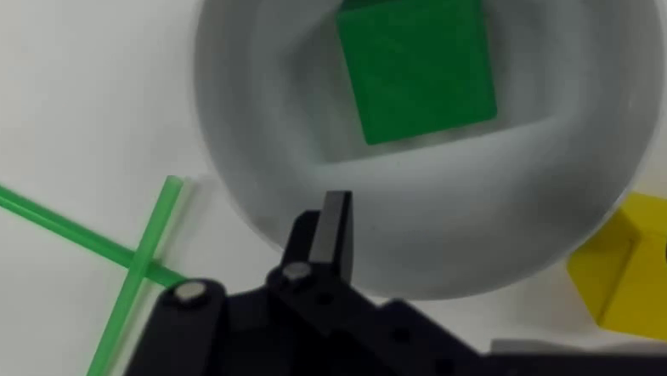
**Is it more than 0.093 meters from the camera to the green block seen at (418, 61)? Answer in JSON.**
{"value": true}

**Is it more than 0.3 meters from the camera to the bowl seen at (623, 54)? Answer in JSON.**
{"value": false}

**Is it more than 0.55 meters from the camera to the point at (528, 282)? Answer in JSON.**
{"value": false}

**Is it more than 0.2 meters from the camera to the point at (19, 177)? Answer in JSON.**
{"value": true}

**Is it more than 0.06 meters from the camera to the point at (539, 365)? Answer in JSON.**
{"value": true}

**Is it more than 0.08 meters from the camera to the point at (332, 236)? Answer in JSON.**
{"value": true}

